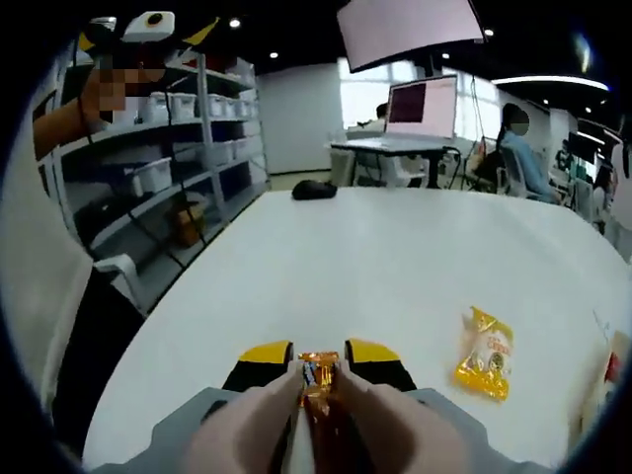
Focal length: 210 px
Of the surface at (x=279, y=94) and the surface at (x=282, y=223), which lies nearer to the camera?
The surface at (x=282, y=223), by the look of it.
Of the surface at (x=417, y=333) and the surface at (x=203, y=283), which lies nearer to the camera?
The surface at (x=417, y=333), by the look of it.
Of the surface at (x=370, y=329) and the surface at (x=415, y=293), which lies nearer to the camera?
The surface at (x=370, y=329), by the look of it.
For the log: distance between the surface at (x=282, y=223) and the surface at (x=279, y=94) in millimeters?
About 4612 mm apart.
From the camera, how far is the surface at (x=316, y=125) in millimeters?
The camera is 3851 mm from the surface at (x=316, y=125).
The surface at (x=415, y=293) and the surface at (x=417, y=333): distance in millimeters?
About 46 mm apart.
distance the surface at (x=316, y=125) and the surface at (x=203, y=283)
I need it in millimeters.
They're about 4424 mm apart.
